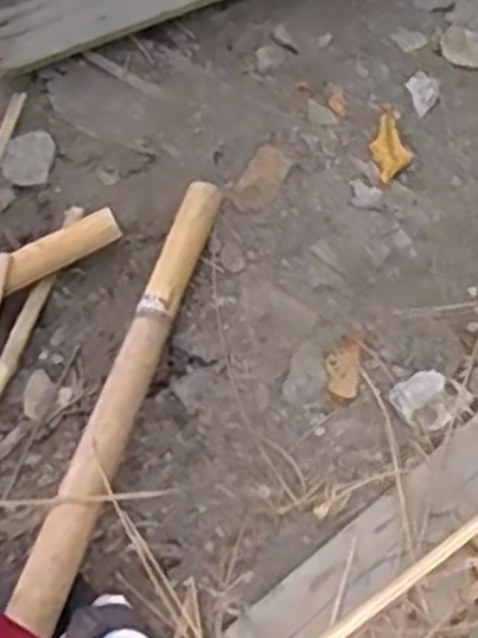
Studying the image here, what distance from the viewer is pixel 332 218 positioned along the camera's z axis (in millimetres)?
944

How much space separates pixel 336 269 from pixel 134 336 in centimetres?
22.1

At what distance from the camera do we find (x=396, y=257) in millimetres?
926

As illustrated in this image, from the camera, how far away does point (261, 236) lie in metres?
0.934

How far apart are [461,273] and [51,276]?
0.422m

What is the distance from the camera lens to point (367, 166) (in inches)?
37.80

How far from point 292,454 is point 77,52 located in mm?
528

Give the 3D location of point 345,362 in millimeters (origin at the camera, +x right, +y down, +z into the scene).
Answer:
(102, 39, 876)

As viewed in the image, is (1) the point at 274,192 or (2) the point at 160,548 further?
(1) the point at 274,192

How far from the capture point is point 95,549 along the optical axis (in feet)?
2.754

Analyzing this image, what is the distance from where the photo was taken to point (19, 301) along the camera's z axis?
91.8cm

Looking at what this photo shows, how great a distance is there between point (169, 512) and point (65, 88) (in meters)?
0.504

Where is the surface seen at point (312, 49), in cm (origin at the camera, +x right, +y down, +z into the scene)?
(8.6, -31.5, 101.5)

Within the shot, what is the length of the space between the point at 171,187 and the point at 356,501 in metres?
0.372

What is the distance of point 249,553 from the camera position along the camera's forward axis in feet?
2.687

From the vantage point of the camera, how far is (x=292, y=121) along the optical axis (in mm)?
978

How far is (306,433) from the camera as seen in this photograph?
2.845 feet

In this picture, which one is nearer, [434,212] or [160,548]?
[160,548]

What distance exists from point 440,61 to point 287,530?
1.766 ft

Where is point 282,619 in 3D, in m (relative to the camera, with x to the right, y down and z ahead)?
(0.036, 0.244, 0.790)
